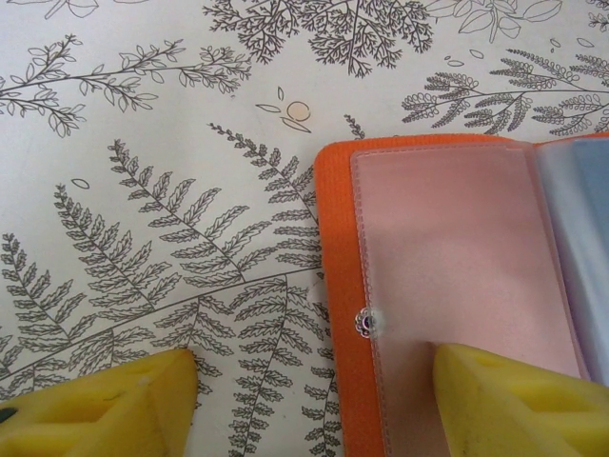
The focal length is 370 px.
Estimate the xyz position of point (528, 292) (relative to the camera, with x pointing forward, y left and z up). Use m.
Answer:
(0.105, -0.063, -0.018)

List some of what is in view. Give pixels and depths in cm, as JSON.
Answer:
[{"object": "card holder", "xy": [335, 286], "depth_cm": 10.2}, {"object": "worktop", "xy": [143, 143], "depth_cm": 11.0}]

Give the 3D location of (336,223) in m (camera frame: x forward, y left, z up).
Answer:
(0.105, -0.008, 0.002)

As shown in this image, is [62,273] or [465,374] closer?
[465,374]

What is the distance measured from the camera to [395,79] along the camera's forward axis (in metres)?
0.128

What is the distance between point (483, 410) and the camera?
68 millimetres

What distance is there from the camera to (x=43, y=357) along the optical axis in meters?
0.092

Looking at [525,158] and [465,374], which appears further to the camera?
[525,158]

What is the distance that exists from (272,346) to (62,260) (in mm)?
61

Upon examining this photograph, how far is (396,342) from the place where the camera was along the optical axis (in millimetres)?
98

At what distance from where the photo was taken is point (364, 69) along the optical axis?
127 mm

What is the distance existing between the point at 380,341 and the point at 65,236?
0.090 m

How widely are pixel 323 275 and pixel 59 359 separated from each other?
0.234 feet

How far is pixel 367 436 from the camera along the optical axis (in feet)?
0.308

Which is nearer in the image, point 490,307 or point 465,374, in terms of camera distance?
point 465,374

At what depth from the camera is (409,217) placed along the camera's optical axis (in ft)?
0.344

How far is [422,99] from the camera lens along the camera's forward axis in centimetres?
12.7

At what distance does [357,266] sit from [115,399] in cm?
6.4
